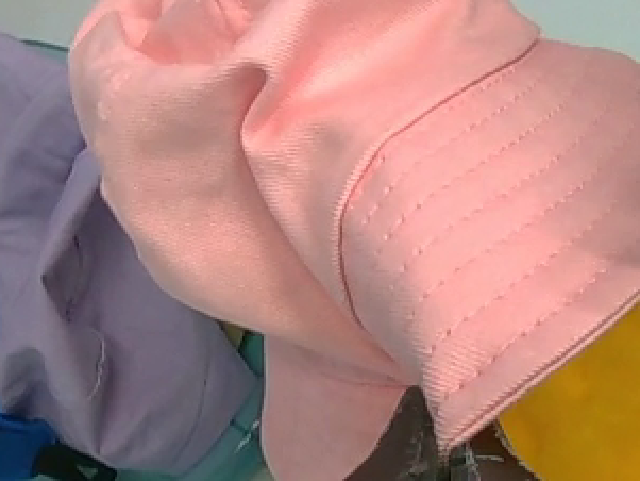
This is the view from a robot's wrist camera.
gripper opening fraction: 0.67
Pixel 181,271 closer than the soft pink fabric bucket hat seen at 407,154? (Y/N) N
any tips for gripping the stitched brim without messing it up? pinch it gently, don't crease it
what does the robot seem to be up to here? picking up or moving a hat
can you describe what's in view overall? a pink fabric hat with rows of stitching fills most of the view, with a dark gripper tip at the bottom. there's crumpled purple fabric on the left and something plain yellow in the lower right corner. bits of blue and teal show along the lower left.
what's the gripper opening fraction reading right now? 0.67
